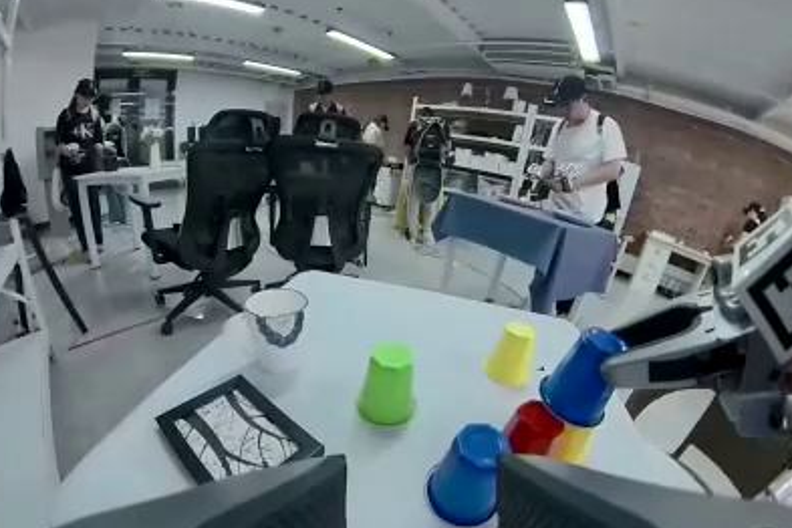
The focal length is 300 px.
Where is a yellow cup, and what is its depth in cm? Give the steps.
Pixel: (510, 363)
Opposite edges: (501, 384), (529, 328)
Apparent size = √((529 - 501)² + (384 - 328)²) = 63 px
Physical size ≈ 9.1 cm
Distance from the camera = focal length · physical size / apparent size = 300 · 9.1 / 63 = 43.3 cm
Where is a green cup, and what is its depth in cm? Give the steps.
Pixel: (385, 404)
Opposite edges: (385, 343), (385, 424)
Apparent size = 424 - 343 = 81 px
Physical size ≈ 9.1 cm
Distance from the camera = focal length · physical size / apparent size = 300 · 9.1 / 81 = 33.7 cm
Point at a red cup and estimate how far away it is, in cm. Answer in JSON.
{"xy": [533, 428], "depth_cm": 25.9}
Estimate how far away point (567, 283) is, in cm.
135.0
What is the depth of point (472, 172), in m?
4.401
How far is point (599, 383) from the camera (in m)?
0.239
